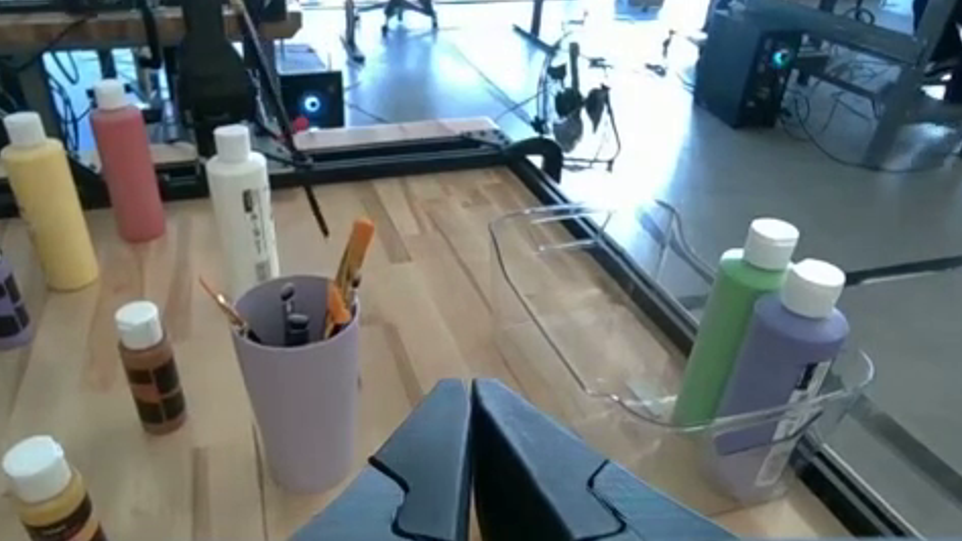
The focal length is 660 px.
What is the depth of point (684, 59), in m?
4.024
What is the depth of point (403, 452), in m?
0.077
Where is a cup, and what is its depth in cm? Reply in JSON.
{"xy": [304, 377], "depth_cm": 37.9}
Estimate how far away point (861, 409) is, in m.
1.680
